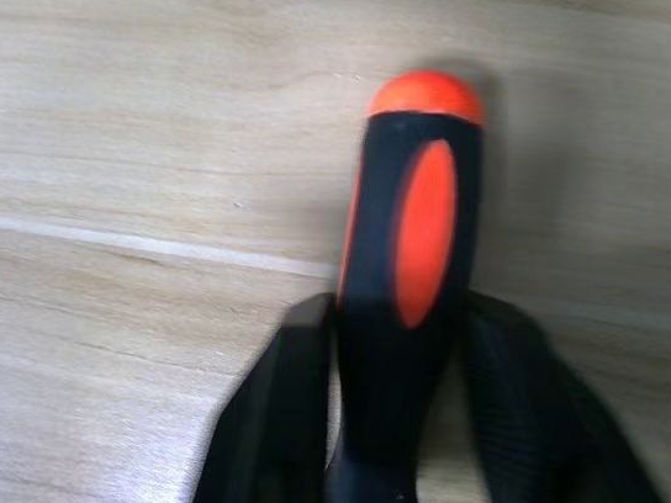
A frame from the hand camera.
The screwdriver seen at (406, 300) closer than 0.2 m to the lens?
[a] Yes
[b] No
a
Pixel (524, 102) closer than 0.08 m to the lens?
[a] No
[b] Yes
a
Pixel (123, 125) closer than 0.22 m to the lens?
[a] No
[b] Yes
b
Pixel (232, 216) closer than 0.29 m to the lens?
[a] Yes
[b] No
a
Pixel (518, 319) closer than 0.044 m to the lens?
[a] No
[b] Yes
a
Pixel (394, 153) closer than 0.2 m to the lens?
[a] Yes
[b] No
a
